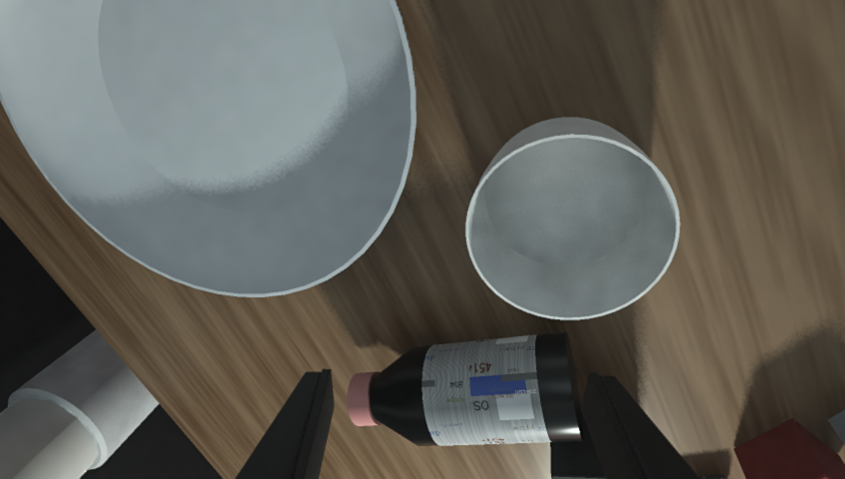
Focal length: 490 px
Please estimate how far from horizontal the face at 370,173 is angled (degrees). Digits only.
26
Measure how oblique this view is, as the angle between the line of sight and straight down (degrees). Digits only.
29
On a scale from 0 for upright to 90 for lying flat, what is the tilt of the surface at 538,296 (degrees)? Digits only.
3
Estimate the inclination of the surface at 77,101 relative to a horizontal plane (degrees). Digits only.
23
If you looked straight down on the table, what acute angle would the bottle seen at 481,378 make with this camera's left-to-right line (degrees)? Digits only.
17
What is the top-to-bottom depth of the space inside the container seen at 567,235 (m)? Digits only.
0.04
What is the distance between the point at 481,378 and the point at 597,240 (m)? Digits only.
0.09
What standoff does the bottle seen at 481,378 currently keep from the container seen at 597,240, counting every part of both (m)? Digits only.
0.03
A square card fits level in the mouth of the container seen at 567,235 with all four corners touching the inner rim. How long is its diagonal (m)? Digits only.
0.08
